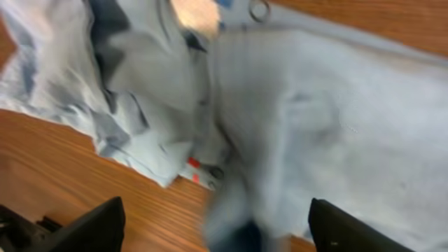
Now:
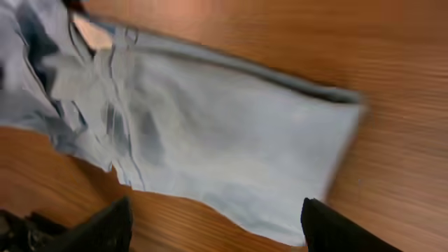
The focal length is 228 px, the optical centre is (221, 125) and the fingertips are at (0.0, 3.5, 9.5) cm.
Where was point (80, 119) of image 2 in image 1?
[141, 118]
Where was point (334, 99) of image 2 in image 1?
out of view
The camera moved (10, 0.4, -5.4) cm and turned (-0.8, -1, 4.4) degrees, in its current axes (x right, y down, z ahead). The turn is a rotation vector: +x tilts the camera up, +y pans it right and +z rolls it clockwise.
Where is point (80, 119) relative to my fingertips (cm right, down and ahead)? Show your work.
Match in image 1: (141, 118)
Lens distortion: small
Corrected for the turn = (141, 118) rotated by (0.8, 1, -4.4) degrees = (145, 121)
Shift in x = 145 − 80 = 65 px
Pixels from centre = 145 − 221 = -76 px
Depth = (focal length × move right − pixels from centre × move ahead) ÷ shift = (228 × 10 − (-76) × (-5.4)) ÷ 65 = (2280 − 410.4) ÷ 65 = 1869.6 ÷ 65 = 28.8 cm
Right of the camera ≈ -18.0 cm
Down from the camera ≈ -0.7 cm
Offset = (right, down, depth) − fingertips = (-18.0, -0.7, 28.8) − (0.0, 3.5, 9.5) = (-18.0, -4.2, 19.3) cm
If I closed now, would that point be between the fingertips? no
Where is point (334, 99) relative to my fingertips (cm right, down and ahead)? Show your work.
Match in image 1: out of view, so can't triangulate
Estimated depth ≈ 17.1 cm
Right of the camera = (x − centre x) × depth ÷ focal length = (334 − 221) × 17.1 ÷ 228 = 8.5 cm
Down from the camera = (y − centre y) × depth ÷ focal length = (99 − 125) × 17.1 ÷ 228 = -2.0 cm
Offset = (right, down, depth) − fingertips = (8.5, -2.0, 17.1) − (0.0, 3.5, 9.5) = (8.5, -5.5, 7.6) cm
If I closed now, would that point be between the fingertips? no
